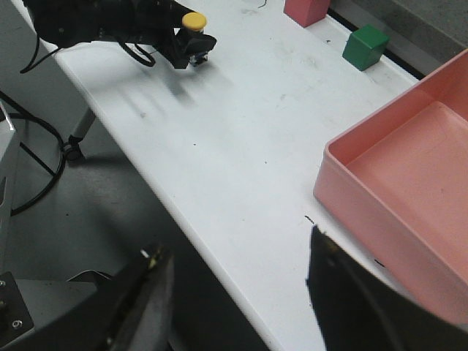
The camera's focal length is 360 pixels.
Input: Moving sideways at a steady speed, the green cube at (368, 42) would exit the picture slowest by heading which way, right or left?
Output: left
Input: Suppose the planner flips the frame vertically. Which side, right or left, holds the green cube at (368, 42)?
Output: right
